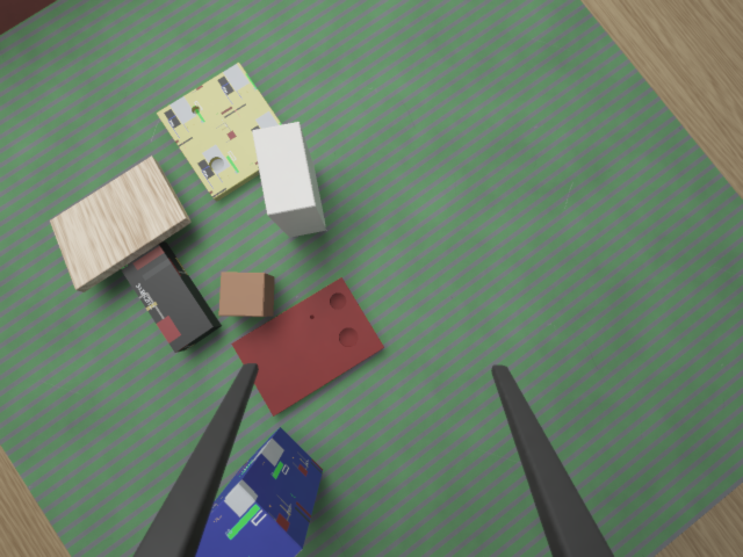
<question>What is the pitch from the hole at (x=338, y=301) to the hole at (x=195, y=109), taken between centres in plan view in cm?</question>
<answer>24 centimetres.</answer>
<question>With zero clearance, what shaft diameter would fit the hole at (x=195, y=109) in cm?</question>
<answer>1 centimetre.</answer>
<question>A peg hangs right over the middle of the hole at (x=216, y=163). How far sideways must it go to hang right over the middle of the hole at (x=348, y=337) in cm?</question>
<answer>22 centimetres.</answer>
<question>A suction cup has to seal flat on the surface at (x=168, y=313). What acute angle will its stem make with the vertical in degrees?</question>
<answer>0°.</answer>
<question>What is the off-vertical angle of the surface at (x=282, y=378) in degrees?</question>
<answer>90°.</answer>
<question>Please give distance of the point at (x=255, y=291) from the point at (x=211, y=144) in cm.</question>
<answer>16 centimetres.</answer>
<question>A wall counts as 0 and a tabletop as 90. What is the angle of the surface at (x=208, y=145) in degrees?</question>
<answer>90°.</answer>
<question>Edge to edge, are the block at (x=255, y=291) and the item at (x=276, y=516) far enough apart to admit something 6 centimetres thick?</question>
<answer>Yes.</answer>
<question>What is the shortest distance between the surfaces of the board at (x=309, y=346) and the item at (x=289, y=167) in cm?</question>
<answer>5 centimetres.</answer>
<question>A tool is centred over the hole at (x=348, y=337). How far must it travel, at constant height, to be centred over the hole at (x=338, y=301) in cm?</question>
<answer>4 centimetres.</answer>
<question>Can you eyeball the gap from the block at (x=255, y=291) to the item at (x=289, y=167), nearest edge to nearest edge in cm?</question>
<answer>4 centimetres.</answer>
